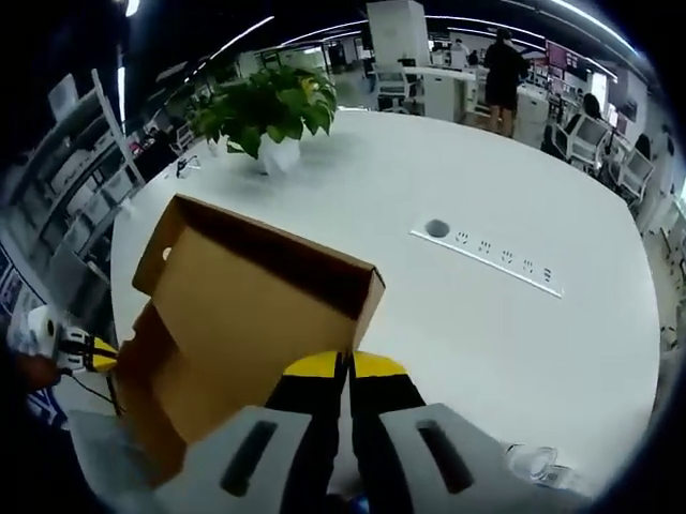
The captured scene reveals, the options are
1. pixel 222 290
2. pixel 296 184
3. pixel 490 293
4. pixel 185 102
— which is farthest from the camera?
pixel 185 102

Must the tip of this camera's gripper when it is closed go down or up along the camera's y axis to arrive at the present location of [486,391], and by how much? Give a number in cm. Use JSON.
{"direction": "down", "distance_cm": 10.6}

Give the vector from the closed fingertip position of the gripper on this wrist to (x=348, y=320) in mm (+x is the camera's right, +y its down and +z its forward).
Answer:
(-8, -8, 24)

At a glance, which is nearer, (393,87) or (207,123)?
(207,123)

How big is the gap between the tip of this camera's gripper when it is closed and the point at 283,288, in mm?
81

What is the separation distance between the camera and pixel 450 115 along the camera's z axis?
2.241 m

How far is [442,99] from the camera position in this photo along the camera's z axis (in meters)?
2.144

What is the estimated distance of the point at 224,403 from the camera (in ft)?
0.472

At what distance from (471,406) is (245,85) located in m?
0.671

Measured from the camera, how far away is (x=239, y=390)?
0.487ft

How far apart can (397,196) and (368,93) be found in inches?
170.36

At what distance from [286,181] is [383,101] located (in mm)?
3129

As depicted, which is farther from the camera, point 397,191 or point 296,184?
point 296,184

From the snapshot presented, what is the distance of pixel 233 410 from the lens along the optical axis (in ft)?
0.454

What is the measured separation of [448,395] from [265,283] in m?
0.230

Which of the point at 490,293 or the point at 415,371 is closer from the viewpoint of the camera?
the point at 415,371

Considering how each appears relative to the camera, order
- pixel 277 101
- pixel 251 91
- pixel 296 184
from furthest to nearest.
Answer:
1. pixel 296 184
2. pixel 277 101
3. pixel 251 91

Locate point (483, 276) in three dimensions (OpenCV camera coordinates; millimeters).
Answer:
(205, 35, 284)

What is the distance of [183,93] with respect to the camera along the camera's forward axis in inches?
149.75

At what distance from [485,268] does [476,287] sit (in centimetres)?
4.0

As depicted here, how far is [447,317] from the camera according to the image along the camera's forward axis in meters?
0.260

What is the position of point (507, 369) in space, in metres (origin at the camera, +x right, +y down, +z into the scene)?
(0.200, 0.144, 0.194)

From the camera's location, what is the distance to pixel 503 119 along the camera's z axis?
164.2 centimetres

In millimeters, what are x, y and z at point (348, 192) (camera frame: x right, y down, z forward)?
(11, -129, 464)

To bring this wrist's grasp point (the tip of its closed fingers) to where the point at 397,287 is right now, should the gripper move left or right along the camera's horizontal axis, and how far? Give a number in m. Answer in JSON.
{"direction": "right", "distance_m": 0.062}

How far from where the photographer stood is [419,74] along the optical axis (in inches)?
81.70

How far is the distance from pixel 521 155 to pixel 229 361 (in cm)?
82.5
